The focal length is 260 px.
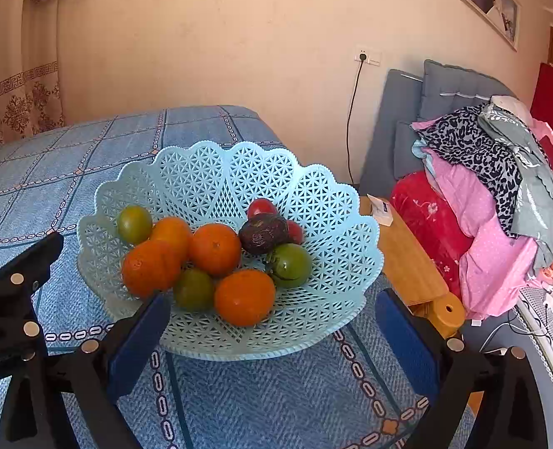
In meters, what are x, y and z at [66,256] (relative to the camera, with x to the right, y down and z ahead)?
(-0.203, 0.033, 0.185)

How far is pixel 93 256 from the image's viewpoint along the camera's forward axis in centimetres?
12.9

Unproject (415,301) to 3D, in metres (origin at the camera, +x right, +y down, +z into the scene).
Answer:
(0.458, 0.256, 0.728)

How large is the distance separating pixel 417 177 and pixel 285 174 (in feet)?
4.02

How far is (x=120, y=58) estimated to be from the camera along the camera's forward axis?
2.614 ft

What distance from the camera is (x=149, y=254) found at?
0.14 metres

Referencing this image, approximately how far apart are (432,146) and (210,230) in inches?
51.10

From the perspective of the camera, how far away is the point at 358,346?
16.1cm

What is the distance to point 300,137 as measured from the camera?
1.34m

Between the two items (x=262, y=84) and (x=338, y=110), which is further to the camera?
(x=338, y=110)

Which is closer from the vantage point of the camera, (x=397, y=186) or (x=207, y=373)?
(x=207, y=373)

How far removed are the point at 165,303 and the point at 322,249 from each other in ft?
0.46

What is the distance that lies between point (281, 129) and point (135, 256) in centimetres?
126.2

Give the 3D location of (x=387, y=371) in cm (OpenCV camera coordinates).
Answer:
(7.8, 10.3, 14.5)

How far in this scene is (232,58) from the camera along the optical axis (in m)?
0.97

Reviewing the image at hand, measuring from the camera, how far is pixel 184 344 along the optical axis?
0.11m

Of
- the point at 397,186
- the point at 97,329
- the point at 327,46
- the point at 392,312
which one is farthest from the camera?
the point at 397,186

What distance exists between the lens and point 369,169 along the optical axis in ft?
4.97

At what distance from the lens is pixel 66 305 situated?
151mm

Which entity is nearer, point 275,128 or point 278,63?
point 278,63

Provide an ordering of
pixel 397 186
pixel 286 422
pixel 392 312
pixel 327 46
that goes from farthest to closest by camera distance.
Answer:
pixel 397 186
pixel 327 46
pixel 286 422
pixel 392 312

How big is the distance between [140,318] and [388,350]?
164 mm
